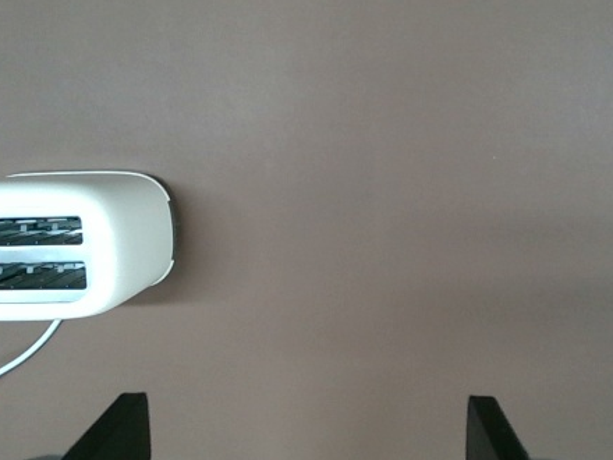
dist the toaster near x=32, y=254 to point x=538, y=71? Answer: 57.3 centimeters
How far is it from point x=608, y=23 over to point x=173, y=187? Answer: 53.1 centimeters
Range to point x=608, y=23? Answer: 57.8 centimeters
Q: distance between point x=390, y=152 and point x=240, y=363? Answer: 31.3 centimeters
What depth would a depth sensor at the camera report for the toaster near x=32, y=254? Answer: 55.3 centimeters
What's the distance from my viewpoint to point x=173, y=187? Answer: 64.8 centimeters
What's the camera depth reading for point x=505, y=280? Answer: 62.7 centimeters
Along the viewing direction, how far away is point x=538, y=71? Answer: 59.2 centimeters
